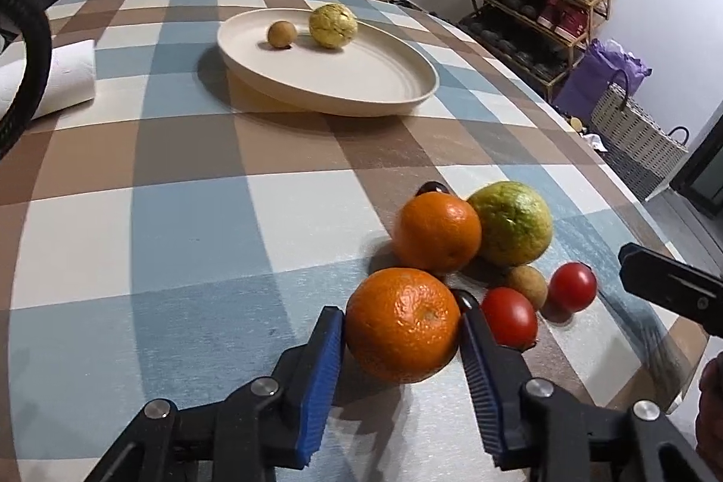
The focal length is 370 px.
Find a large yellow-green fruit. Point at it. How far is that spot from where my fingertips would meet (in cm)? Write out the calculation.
Where the fingertips would meet: pixel (404, 318), depth ≈ 13.1 cm
Large yellow-green fruit: pixel (510, 222), depth ≈ 19.9 cm
Ahead = object depth − fingertip depth = 19.9 − 13.1 = 6.8 cm
Right of the fingertips ≈ 6.0 cm
Down from the fingertips ≈ -3.5 cm
Straight-line distance = √(ahead² + right² + down²) = √(6.8² + 6.0² + (-3.5)²) = 9.7 cm
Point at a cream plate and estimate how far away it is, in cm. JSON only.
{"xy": [352, 82], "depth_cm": 32.9}
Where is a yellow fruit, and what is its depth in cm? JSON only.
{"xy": [333, 25], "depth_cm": 33.8}
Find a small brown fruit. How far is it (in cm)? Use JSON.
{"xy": [281, 33], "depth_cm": 31.5}
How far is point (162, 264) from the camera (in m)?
0.146
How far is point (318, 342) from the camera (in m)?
0.094
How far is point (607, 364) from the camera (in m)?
0.208
